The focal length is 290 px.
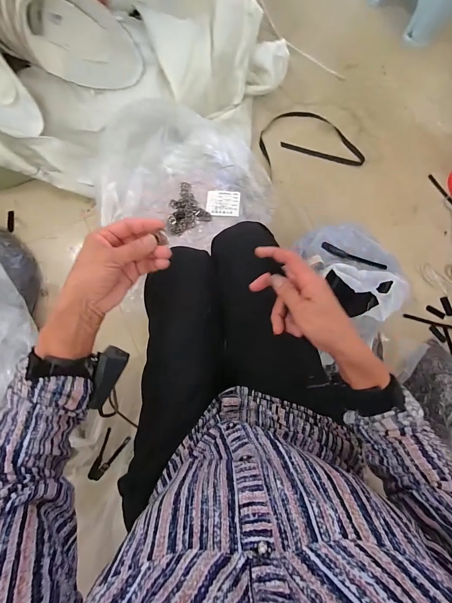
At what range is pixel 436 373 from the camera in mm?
742

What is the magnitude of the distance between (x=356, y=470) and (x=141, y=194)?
0.652 meters

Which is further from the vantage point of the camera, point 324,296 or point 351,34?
point 351,34

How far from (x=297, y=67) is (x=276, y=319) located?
2.869 feet

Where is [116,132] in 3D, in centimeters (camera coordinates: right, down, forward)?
(-25.4, -39.3, 68.2)

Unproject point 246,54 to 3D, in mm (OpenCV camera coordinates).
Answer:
(55, -645, 767)

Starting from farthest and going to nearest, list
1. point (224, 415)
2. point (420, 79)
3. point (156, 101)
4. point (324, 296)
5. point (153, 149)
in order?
point (420, 79) → point (156, 101) → point (153, 149) → point (224, 415) → point (324, 296)

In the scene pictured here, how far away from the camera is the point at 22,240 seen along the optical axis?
0.886m

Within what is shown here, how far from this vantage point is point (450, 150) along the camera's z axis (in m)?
0.864

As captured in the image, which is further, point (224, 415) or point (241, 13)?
point (241, 13)

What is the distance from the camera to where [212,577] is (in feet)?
0.607

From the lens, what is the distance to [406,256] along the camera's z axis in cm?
85.9

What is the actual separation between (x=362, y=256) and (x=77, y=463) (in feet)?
2.865

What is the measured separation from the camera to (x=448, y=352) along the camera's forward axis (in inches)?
33.19

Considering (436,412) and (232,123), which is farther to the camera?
(232,123)

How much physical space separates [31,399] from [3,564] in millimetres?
128

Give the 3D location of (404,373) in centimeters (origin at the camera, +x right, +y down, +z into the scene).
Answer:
(46.3, 18.7, 76.0)

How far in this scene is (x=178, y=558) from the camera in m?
0.194

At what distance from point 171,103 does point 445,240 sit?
2.815 feet

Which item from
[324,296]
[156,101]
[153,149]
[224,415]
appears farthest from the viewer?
[156,101]

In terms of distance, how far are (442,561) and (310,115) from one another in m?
0.998

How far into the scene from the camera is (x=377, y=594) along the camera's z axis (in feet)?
0.547

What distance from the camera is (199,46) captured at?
2.383 ft
